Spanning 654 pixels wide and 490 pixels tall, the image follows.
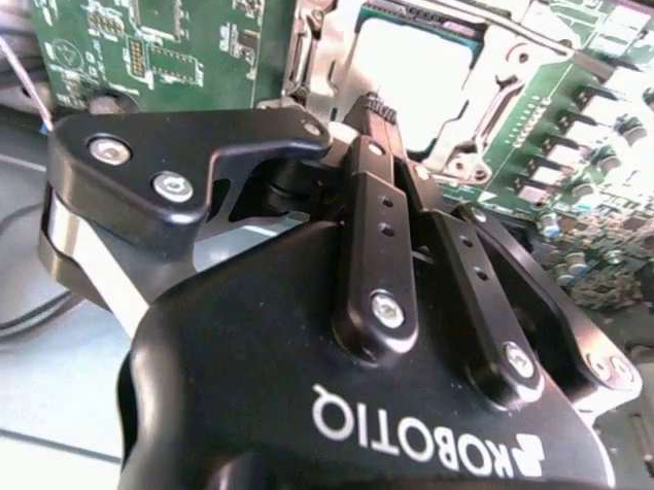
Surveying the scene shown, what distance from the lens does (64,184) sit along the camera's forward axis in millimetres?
79

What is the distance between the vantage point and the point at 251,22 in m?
0.143

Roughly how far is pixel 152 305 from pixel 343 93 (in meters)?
0.128

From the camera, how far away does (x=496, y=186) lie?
177 mm

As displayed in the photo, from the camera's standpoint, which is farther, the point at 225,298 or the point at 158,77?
the point at 158,77

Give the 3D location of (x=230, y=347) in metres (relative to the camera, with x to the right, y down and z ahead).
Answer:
(-0.015, 0.016, 0.064)

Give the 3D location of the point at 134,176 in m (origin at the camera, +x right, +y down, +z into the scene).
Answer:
(-0.038, -0.014, 0.080)

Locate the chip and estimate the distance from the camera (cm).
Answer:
(416, 71), 14.6 cm

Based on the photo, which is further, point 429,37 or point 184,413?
point 429,37

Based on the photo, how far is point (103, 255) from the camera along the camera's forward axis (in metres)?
0.080

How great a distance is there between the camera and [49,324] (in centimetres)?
18.0

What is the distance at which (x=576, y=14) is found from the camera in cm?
13.2

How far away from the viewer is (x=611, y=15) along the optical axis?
0.431 ft

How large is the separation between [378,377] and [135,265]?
1.98 inches

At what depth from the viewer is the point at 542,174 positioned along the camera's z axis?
16.7 cm

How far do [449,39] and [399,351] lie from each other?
116mm

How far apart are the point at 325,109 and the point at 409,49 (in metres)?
0.047

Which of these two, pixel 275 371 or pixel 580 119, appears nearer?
pixel 275 371
